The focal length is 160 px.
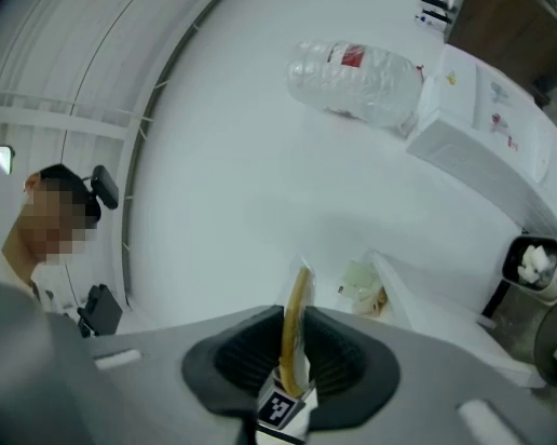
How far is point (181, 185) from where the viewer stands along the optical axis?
3.199ft

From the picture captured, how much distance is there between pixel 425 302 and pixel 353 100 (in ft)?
2.677

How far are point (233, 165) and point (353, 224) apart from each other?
0.627 metres

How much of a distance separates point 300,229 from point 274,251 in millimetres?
160

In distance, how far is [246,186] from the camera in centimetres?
77.0

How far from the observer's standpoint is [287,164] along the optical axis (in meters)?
0.679

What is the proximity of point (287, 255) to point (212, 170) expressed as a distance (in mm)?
611

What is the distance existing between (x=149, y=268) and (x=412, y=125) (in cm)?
199.4

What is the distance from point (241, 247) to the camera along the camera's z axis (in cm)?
81.0

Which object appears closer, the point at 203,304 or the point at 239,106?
the point at 239,106

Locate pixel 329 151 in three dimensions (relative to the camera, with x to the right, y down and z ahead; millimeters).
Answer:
(202, -286, 604)

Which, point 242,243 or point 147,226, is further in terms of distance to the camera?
point 147,226

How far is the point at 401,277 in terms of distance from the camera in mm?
523

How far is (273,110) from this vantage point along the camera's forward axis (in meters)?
0.686

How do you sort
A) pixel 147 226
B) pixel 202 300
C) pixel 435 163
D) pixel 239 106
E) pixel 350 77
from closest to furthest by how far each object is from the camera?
pixel 350 77, pixel 435 163, pixel 239 106, pixel 202 300, pixel 147 226

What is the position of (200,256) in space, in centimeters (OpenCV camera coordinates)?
(-47.9, 20.5, 94.7)

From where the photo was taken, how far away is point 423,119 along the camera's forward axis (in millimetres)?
305

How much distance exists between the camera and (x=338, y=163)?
1.951 ft

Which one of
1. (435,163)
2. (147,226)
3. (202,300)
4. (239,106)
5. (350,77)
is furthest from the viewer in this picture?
(147,226)

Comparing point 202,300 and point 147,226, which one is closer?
point 202,300

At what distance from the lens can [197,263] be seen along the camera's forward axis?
3.172 ft

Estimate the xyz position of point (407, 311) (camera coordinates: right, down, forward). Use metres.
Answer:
(0.200, 0.141, 0.190)

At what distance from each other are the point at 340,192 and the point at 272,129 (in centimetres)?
42.6
